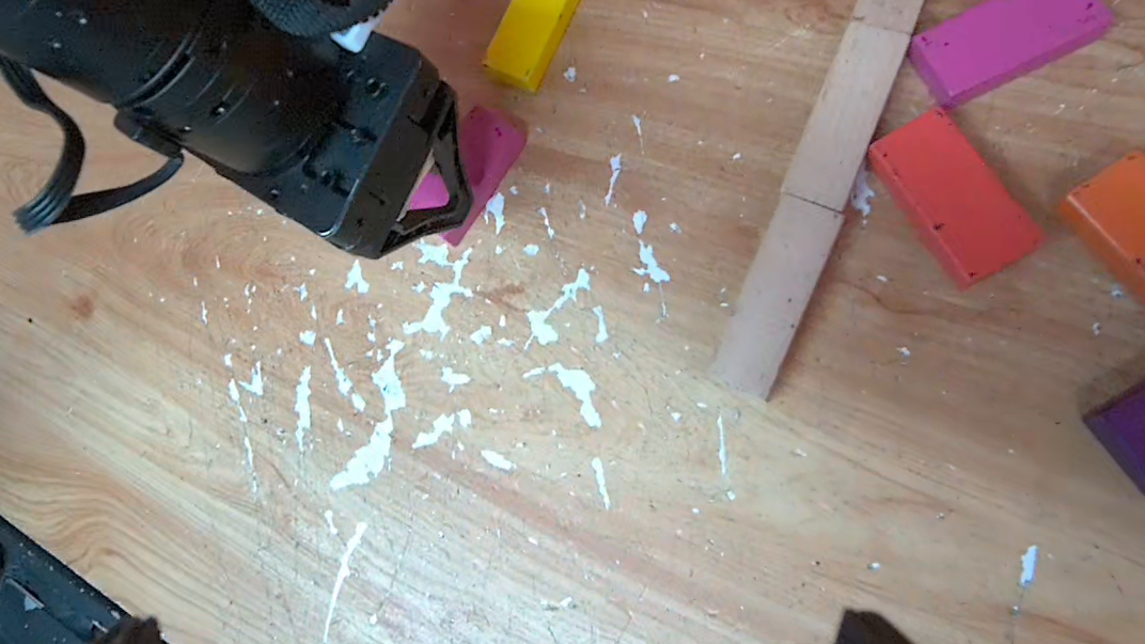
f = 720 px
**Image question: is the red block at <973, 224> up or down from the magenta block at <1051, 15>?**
Down.

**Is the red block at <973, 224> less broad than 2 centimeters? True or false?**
False.

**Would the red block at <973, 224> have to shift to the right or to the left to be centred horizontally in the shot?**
Left.

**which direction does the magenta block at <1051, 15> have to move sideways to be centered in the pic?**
Left.

